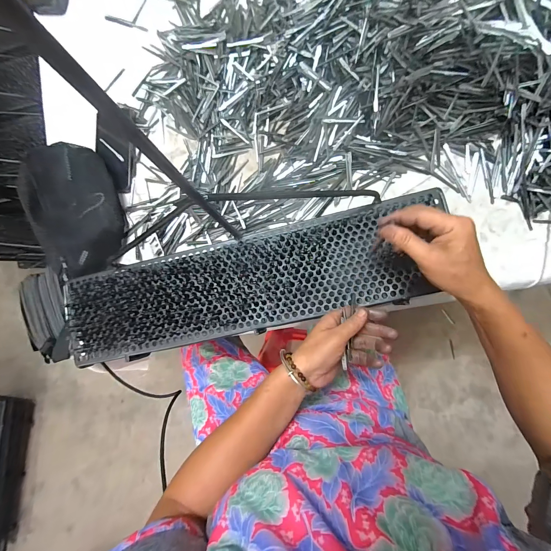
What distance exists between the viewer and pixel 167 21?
572 mm

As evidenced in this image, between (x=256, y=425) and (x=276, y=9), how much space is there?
67.8 cm

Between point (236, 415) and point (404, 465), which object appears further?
point (236, 415)

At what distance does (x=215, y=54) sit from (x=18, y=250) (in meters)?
0.96

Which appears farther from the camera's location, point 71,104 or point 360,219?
point 71,104

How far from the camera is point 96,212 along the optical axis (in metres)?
0.50

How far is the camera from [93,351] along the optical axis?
44.2 centimetres

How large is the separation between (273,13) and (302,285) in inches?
19.63

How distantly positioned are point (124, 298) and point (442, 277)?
1.452 feet

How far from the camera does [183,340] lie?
432mm

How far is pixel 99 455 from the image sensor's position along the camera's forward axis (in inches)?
44.43

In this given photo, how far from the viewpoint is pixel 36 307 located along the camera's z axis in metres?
0.55

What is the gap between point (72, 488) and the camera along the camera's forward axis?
44.92 inches

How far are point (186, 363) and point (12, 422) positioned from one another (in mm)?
1039

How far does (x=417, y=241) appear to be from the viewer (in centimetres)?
30.5

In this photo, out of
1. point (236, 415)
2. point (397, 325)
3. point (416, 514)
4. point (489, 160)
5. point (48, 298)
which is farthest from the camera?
point (397, 325)

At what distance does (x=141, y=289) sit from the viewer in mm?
433

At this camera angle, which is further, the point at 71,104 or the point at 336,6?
the point at 71,104

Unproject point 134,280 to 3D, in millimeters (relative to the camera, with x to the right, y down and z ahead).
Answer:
(-223, 8, 437)

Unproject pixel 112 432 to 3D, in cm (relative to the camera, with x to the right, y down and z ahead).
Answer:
(-67.7, 65.4, 114.7)

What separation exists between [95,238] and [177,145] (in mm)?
234

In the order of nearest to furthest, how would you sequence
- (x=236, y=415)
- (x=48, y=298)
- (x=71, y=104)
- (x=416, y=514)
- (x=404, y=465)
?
(x=416, y=514), (x=404, y=465), (x=236, y=415), (x=48, y=298), (x=71, y=104)

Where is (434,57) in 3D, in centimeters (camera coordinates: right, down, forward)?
(24.2, -33.2, 42.0)
